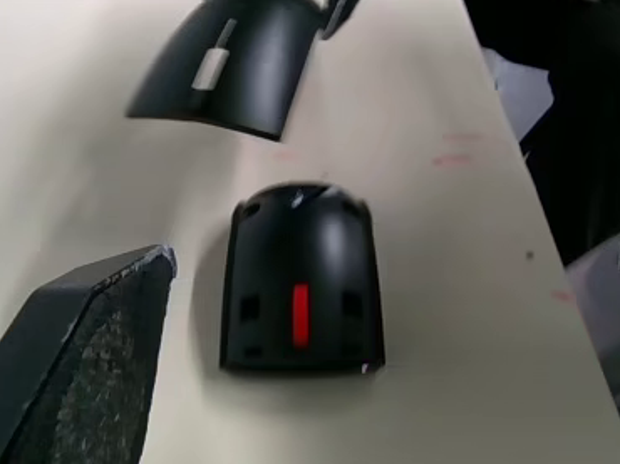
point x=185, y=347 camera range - 25.1 cm
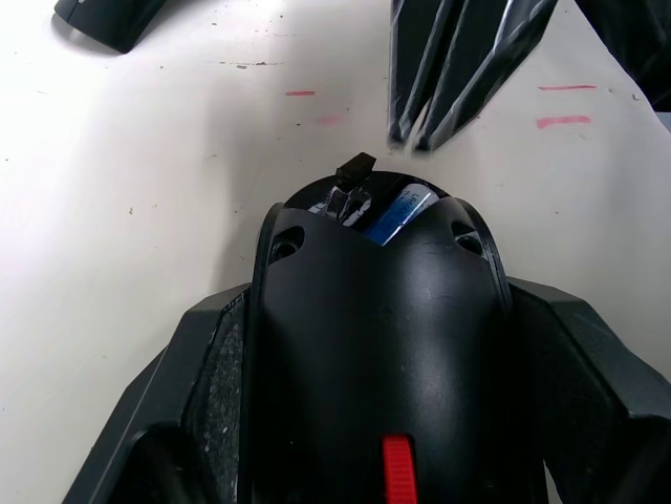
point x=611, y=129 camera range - 15.6 cm
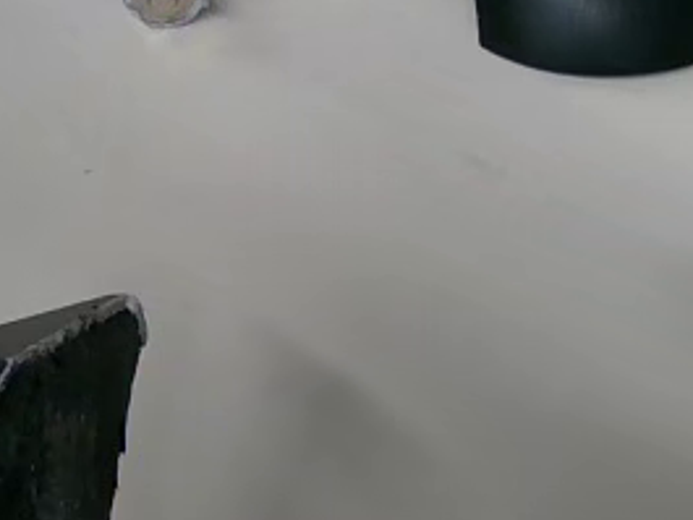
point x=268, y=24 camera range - 19.3 cm
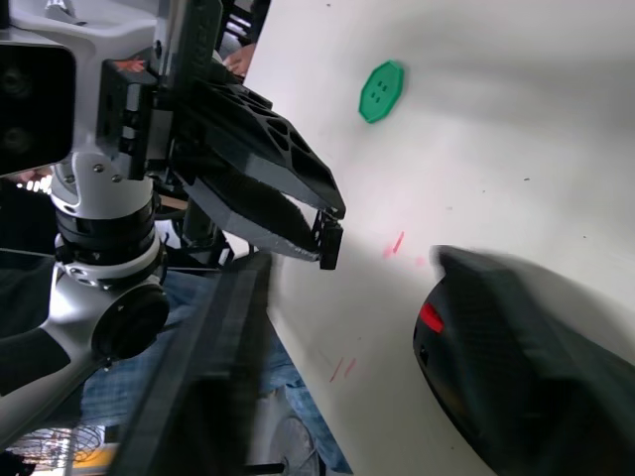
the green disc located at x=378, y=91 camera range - 28.6 cm
